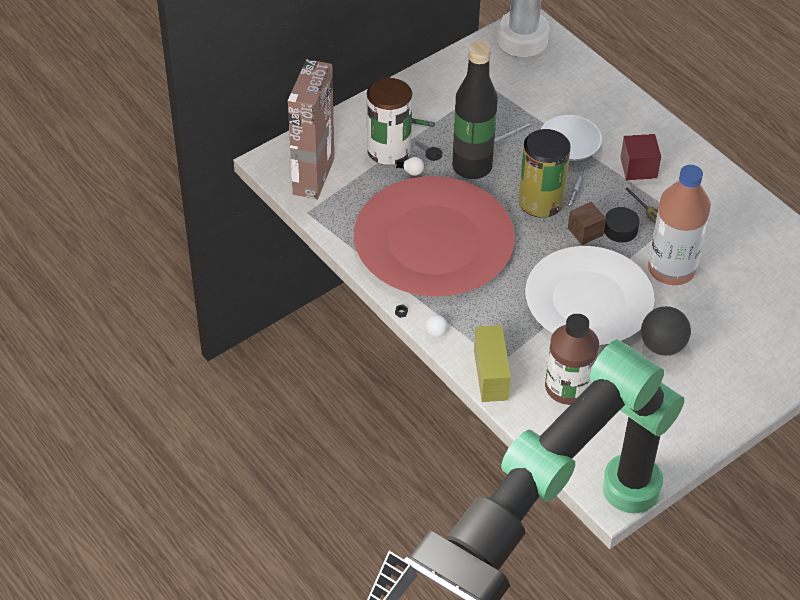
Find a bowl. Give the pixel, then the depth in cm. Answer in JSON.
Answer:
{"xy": [578, 135], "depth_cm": 255.5}

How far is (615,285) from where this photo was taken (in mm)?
2368

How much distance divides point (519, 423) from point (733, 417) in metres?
0.283

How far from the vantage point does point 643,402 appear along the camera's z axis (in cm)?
188.3

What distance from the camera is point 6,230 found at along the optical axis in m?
3.266

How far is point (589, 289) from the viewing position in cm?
236.3

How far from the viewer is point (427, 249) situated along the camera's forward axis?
94.73 inches

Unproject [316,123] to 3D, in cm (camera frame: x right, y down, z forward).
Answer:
(-11.6, -24.6, 235.9)

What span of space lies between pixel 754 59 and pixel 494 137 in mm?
1321

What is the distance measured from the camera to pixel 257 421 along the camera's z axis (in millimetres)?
2986

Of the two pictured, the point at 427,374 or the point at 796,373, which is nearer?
the point at 796,373

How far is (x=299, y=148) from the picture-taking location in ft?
7.865

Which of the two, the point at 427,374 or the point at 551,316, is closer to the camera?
the point at 551,316

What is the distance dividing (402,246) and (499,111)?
317 millimetres

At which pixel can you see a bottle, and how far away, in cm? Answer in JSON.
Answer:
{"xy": [680, 229], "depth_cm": 228.7}

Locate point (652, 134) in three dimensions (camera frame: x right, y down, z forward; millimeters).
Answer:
(372, -244, 2498)

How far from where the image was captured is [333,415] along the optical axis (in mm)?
2997

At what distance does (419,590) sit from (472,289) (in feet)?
2.147

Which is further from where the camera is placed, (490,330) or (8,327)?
(8,327)
